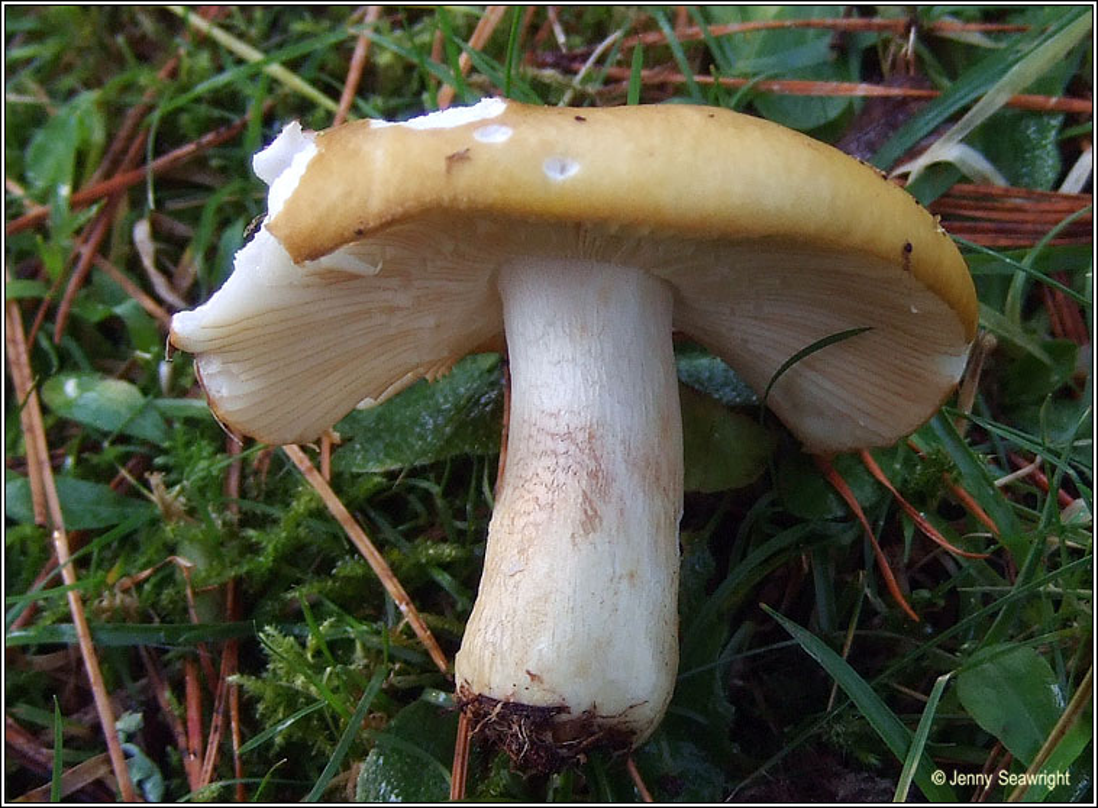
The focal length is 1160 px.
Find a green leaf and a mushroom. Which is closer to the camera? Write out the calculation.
Green leaf: pixel (428, 420), depth: about 14.5 cm
Mushroom: pixel (583, 348), depth: about 11.7 cm
Depths: 11.7 < 14.5
Answer: mushroom
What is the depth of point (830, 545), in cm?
13.3
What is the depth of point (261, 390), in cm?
12.5
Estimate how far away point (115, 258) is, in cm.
17.3
